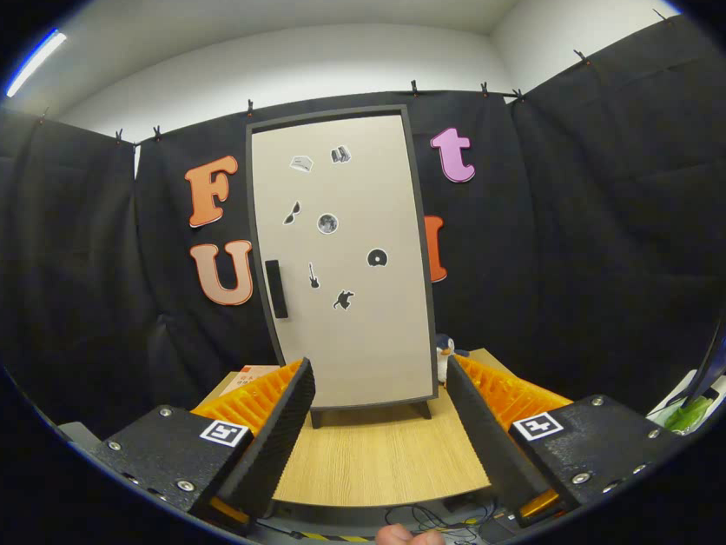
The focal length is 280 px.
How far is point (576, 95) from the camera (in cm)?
82.1
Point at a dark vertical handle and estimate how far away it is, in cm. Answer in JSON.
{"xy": [276, 289], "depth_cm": 57.0}
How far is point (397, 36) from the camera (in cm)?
142.0
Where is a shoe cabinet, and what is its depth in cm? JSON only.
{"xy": [343, 258], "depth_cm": 59.1}
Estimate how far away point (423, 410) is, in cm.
68.7
